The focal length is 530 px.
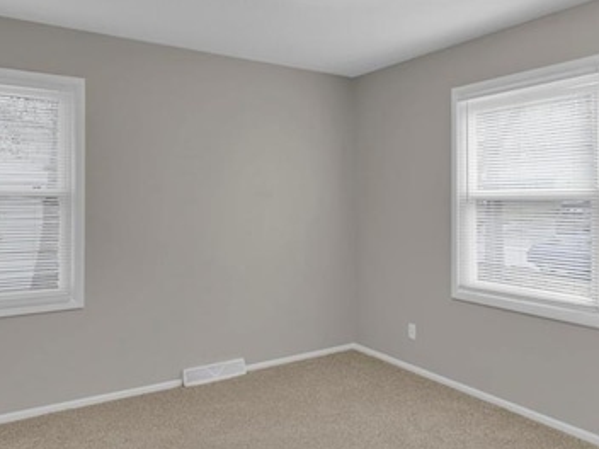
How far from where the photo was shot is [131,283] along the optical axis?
3.99 meters

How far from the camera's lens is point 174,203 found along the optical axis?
414 centimetres

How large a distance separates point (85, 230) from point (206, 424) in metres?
1.55

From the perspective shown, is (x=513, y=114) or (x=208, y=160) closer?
(x=513, y=114)

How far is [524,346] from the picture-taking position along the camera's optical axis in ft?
11.1

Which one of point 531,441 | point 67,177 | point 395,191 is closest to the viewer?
point 531,441

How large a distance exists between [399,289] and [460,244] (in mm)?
825

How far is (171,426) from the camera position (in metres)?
3.43

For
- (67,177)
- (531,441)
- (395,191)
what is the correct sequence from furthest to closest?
(395,191), (67,177), (531,441)

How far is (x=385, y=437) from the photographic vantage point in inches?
124

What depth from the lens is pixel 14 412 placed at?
360cm

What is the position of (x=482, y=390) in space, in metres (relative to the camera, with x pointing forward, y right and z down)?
(3.69, 1.31, 1.18)

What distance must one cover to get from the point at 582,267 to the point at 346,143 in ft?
8.10

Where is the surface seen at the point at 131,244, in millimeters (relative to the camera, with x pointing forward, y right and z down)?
(3980, -1199, 141)

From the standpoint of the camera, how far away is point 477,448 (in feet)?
9.73

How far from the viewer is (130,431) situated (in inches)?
133

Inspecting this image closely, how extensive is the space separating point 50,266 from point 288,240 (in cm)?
184

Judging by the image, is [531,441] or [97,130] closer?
[531,441]

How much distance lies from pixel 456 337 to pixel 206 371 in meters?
1.95

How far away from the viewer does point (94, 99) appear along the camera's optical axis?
12.5 feet

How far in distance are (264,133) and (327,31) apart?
1139mm

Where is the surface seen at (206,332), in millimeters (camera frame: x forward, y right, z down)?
(4302, -720, 855)
